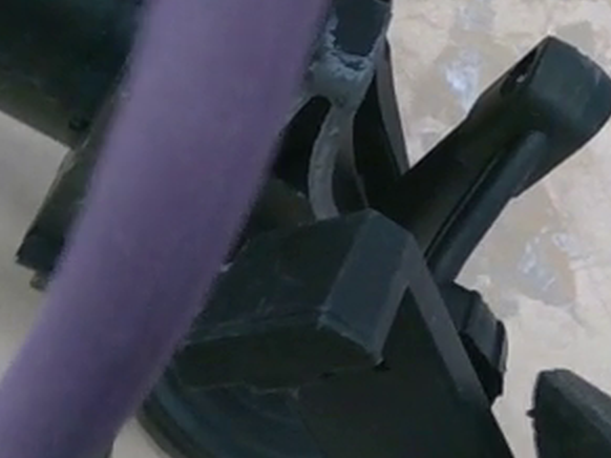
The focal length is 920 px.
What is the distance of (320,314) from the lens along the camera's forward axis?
0.328 ft

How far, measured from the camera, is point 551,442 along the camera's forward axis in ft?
0.451

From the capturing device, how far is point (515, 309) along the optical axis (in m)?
0.328

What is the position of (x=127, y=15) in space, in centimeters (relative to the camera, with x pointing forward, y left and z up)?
(16.0, 3.1, 3.6)

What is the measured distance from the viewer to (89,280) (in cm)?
5.2

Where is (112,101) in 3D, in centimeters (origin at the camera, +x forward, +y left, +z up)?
(16.3, 3.4, 2.2)

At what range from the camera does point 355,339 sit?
0.100 m

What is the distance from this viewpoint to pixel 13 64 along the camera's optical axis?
0.536 feet

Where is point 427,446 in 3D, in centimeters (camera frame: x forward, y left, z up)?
(12.6, -1.7, -3.1)

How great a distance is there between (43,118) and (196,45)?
13.5cm

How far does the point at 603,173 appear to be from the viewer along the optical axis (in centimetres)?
35.5

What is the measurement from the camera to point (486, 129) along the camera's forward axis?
172 millimetres

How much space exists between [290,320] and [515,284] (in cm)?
24.2

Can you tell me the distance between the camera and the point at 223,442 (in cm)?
25.7
